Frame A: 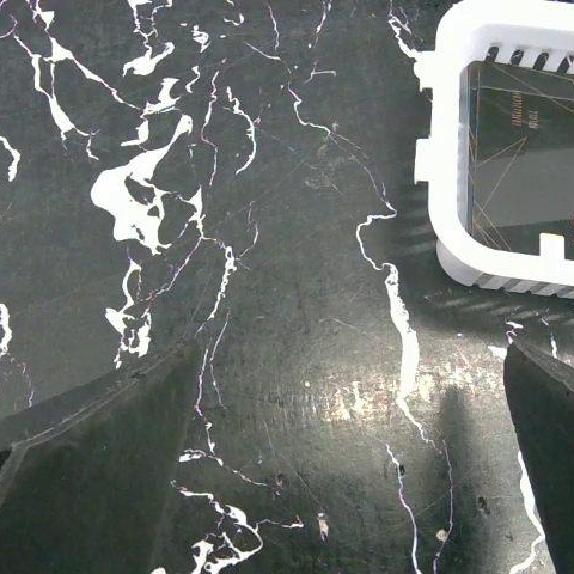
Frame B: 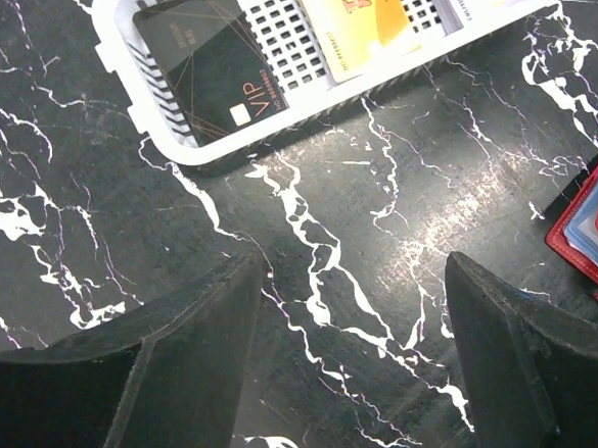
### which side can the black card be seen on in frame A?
right

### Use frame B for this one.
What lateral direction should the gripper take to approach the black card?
left

